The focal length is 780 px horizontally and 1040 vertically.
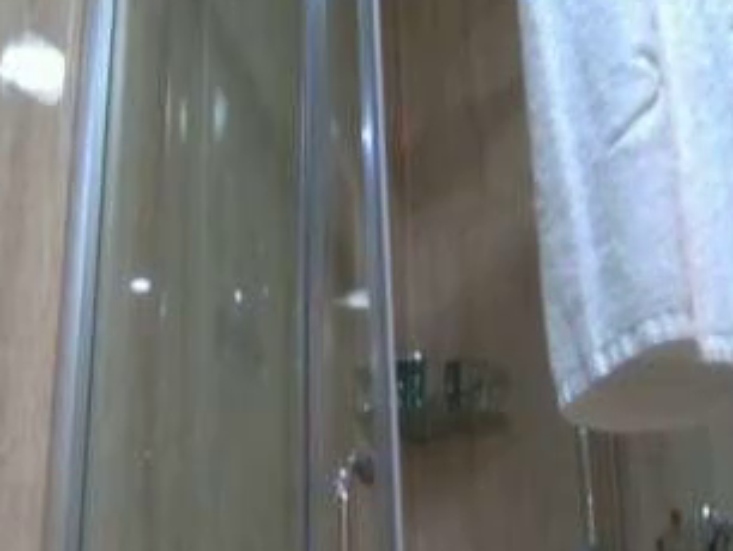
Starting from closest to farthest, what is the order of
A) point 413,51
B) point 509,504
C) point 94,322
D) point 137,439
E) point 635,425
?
point 635,425 → point 137,439 → point 94,322 → point 509,504 → point 413,51

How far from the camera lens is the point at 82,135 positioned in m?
1.050

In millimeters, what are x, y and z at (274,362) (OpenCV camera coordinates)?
(-93, 67, 779)

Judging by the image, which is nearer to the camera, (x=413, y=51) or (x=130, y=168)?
(x=130, y=168)

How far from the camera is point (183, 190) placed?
96.0cm

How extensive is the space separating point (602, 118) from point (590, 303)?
112 mm

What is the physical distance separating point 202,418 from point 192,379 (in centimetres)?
4.2

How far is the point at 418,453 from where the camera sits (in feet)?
5.230

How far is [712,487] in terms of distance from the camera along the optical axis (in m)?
1.285

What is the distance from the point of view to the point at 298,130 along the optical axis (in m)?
0.843

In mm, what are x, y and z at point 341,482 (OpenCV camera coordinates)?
(-23, 141, 697)

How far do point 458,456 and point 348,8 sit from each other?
2.864 feet

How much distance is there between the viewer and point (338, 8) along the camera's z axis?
858mm

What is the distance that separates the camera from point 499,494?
1.482 m

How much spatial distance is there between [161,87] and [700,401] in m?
0.782

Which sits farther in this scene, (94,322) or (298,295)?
(94,322)

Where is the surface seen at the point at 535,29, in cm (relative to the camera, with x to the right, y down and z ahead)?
(14.3, -15.5, 70.1)

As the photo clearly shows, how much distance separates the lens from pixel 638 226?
593 millimetres

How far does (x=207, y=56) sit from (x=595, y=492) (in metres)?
0.853

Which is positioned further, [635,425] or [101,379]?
[101,379]

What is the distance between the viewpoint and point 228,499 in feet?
2.510

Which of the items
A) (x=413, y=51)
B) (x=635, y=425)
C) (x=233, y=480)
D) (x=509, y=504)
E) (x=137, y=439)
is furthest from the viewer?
(x=413, y=51)

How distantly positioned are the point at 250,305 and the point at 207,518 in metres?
0.172
